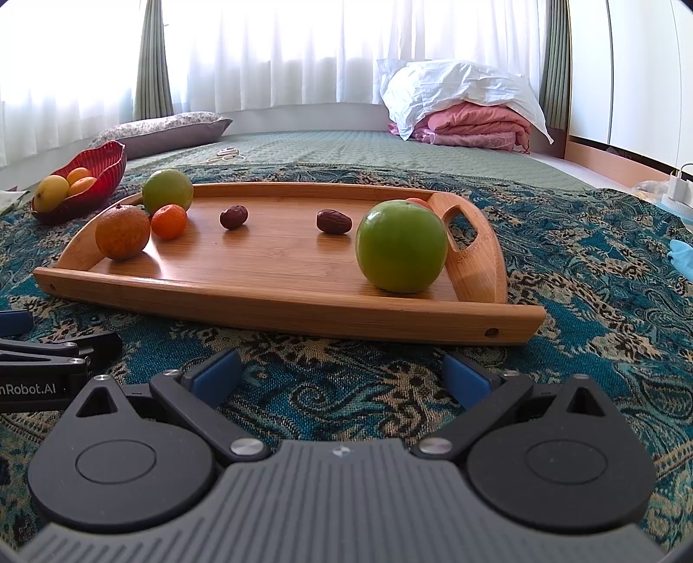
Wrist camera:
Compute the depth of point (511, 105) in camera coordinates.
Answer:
approximately 109.6 cm
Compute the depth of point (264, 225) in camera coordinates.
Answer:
approximately 30.1 cm
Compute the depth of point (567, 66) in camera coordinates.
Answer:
approximately 109.6 cm
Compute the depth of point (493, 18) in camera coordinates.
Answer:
approximately 116.5 cm
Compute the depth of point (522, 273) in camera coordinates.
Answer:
approximately 23.2 cm
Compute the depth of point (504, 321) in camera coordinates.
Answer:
approximately 15.4 cm
